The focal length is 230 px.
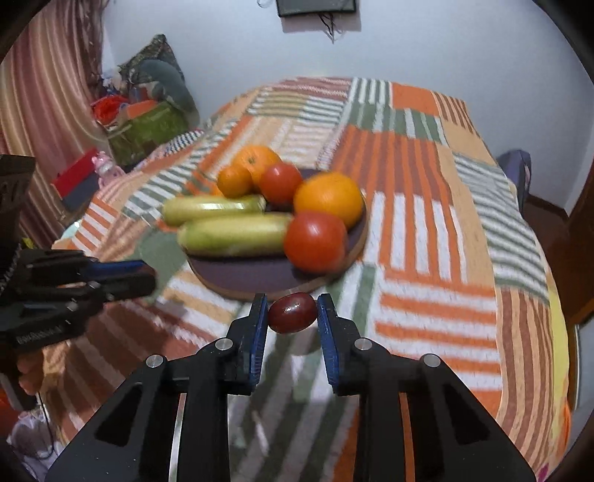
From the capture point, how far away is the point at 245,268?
0.21m

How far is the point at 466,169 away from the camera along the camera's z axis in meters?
0.28

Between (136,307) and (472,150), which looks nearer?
(136,307)

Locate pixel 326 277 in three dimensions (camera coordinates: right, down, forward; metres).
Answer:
(0.028, 0.025, 0.176)

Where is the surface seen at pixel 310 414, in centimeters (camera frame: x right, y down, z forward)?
(1.3, 10.5, 11.4)

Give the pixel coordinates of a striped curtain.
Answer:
(44, 85)

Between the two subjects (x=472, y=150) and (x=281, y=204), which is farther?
(x=472, y=150)

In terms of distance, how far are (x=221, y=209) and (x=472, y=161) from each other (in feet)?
1.39

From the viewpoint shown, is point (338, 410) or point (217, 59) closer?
point (338, 410)

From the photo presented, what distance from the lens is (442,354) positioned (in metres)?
0.12

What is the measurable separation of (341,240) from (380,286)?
5.3 centimetres

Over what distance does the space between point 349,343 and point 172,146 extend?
1008 millimetres

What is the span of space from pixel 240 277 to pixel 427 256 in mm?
171

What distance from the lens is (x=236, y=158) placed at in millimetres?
256

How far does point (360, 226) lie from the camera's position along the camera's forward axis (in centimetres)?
20.4

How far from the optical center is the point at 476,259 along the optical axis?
0.17 metres

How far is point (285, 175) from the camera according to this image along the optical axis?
0.22 m

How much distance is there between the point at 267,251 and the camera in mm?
204
